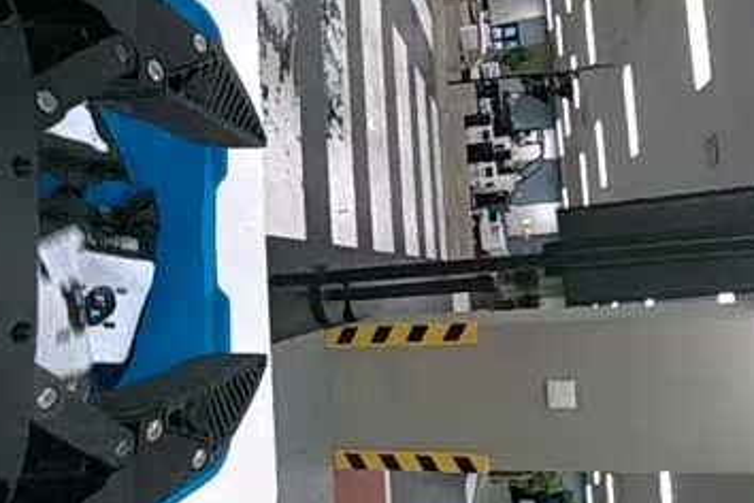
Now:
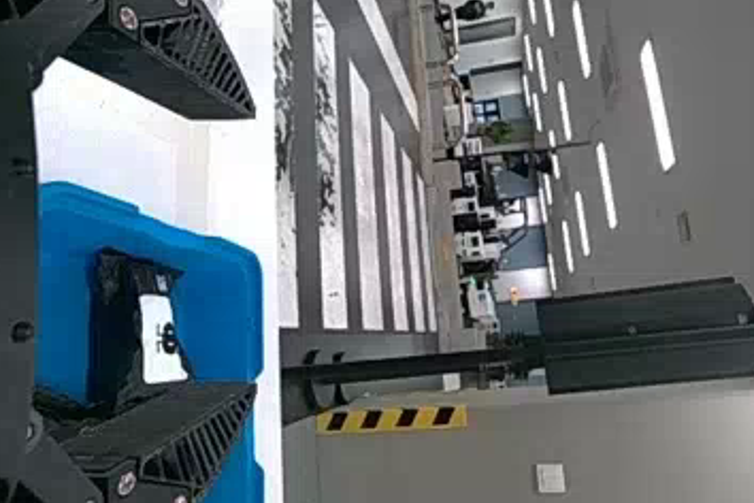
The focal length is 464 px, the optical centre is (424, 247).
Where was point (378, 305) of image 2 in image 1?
[389, 227]
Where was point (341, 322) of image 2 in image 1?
[351, 241]
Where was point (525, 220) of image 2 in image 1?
[541, 152]
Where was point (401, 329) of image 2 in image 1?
[412, 254]
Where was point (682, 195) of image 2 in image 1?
[714, 116]
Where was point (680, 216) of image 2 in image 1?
[709, 140]
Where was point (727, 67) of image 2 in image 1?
out of view
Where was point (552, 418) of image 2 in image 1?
[566, 337]
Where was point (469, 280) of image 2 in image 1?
[482, 211]
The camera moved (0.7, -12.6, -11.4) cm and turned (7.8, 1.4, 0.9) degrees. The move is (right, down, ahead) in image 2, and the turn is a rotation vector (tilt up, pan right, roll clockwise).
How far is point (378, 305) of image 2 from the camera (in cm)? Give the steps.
In image 1: (389, 227)
Lens distortion: small
Corrected for the turn = (389, 227) rotated by (-7.8, -1.4, -0.9) degrees = (378, 291)
Shift in y = 291 - 305 = -14 px
Pixels from centre = 291 - 247 = 44 px
Depth = (focal length * move down - pixels from centre * move ahead) / shift = (464 * (-12.6) - 44 * (-11.4)) / (-14) = (-5846.4 - (-501.6)) / (-14) = -5344.8 / (-14) = 381.8 cm
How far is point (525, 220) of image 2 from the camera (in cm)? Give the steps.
In image 1: (541, 152)
Lens distortion: small
Corrected for the turn = (541, 152) rotated by (-7.8, -1.4, -0.9) degrees = (526, 215)
Shift in y = 215 - 220 = -5 px, too small to triangulate
Depth by eye: about 882.3 cm
